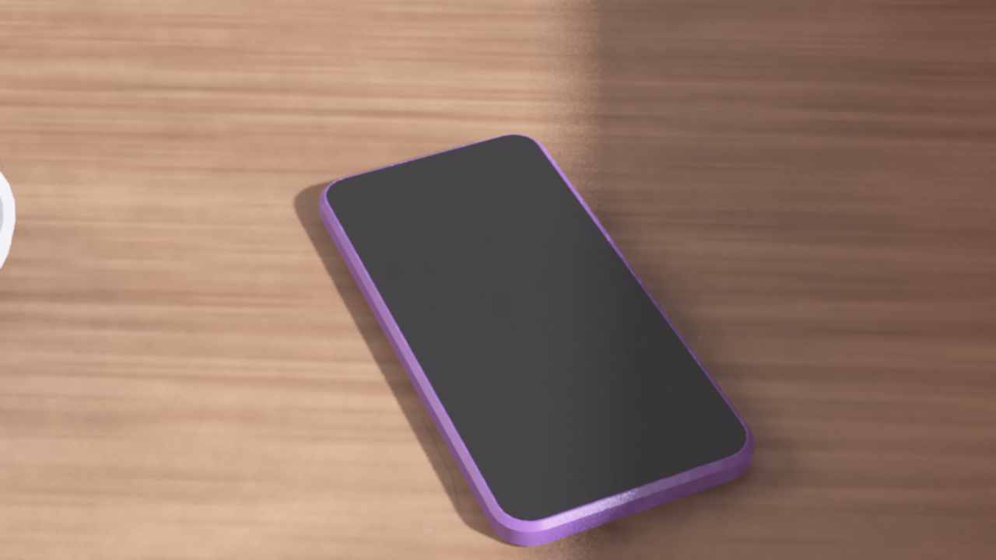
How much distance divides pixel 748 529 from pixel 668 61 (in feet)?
0.627

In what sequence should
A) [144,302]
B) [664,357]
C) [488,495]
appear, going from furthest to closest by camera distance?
[144,302] → [664,357] → [488,495]

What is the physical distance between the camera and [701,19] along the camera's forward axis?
1.905 feet

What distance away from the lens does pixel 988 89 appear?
0.551 m

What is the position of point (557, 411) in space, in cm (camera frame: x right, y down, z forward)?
(1.5, 3.2, 43.9)

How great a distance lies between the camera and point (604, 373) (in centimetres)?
44.8

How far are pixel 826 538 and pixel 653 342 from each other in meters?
0.069

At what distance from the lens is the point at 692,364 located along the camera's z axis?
0.451 m

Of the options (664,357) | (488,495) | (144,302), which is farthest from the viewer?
(144,302)

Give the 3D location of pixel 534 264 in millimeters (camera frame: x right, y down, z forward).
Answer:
(10, -4, 479)

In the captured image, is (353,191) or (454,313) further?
(353,191)

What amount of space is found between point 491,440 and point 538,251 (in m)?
0.070

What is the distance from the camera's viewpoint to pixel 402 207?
1.634 ft

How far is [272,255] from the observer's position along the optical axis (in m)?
0.496

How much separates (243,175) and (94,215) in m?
0.044

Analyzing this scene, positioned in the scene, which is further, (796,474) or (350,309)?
(350,309)

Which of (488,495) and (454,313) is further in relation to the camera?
(454,313)

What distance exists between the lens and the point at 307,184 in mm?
519

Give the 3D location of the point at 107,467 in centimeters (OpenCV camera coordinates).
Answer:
(-9.5, 4.6, 43.8)

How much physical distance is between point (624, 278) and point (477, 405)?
0.060 metres

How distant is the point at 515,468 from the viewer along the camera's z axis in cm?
42.5

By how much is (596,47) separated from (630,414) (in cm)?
17.0

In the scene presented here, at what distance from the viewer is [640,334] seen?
459 millimetres
